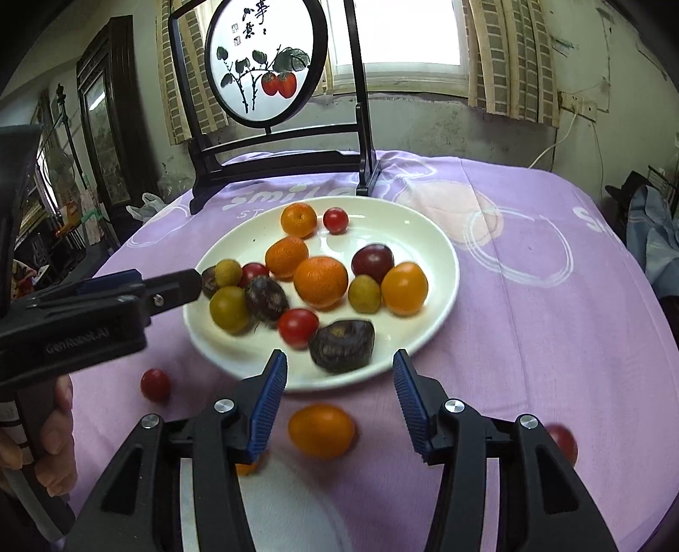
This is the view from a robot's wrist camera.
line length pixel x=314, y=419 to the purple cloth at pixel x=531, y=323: 194mm
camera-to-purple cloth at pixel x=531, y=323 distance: 182mm
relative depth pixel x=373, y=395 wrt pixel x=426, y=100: -608mm
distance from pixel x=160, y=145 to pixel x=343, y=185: 1425mm
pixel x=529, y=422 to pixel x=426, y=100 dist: 1032mm
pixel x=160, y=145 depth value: 1141mm
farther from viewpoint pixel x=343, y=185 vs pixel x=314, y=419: pixel x=343, y=185
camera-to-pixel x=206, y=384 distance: 183mm
